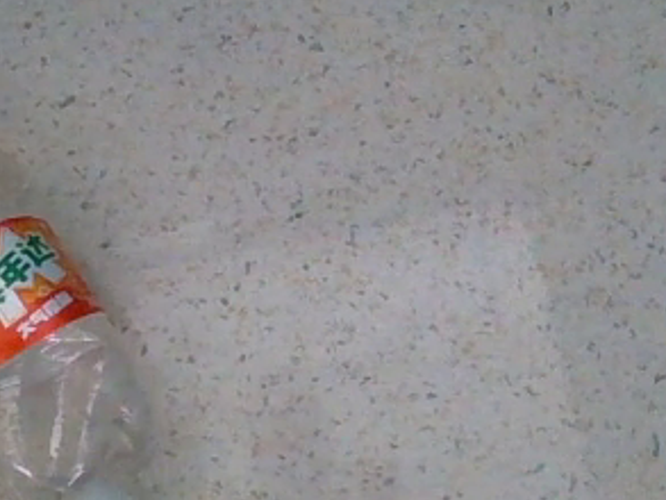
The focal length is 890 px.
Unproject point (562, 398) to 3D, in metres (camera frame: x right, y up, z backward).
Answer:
(0.081, -0.053, -0.331)

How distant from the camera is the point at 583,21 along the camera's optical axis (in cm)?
36.2

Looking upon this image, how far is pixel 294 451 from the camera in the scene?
0.322 m

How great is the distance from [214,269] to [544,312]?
12.2 cm

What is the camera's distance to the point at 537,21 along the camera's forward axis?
1.184ft

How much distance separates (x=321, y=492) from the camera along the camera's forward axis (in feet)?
1.049

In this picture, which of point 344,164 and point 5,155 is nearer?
point 5,155

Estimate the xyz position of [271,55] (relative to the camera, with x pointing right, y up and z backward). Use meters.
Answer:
(-0.025, 0.078, -0.353)

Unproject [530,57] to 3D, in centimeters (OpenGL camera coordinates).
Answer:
(7.7, 7.6, -35.8)

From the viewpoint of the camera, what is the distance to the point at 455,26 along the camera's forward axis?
0.359 metres

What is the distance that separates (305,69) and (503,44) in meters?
0.079

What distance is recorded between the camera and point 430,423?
327mm

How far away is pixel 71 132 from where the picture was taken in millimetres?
342

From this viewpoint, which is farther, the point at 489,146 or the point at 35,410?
the point at 489,146

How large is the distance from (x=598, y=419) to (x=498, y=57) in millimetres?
142

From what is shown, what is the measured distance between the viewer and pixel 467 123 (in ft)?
1.151

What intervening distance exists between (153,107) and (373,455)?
157mm

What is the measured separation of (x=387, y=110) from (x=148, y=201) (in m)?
0.099

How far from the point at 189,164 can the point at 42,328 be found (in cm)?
9.7

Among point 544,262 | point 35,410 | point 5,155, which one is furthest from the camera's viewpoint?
point 544,262

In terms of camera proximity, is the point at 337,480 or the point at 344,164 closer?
the point at 337,480

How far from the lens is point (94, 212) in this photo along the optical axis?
0.336 m

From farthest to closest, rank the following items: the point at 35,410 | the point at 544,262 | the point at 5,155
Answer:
the point at 544,262
the point at 5,155
the point at 35,410
